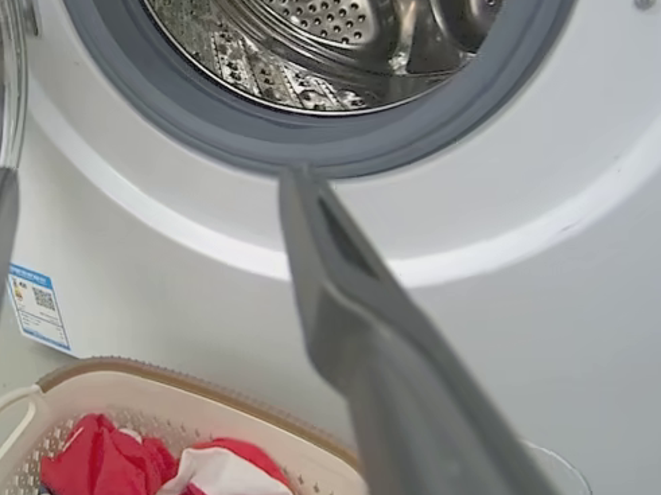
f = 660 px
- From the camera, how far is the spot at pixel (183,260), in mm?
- Around 556 millimeters.
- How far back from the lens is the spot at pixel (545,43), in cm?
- Estimated at 39.6 centimeters.
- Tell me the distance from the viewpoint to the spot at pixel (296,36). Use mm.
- It's 839 millimeters away.
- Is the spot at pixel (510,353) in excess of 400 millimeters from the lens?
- yes
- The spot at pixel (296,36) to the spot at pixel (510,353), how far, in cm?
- approx 49.6 centimeters
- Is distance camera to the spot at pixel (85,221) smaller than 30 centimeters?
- no
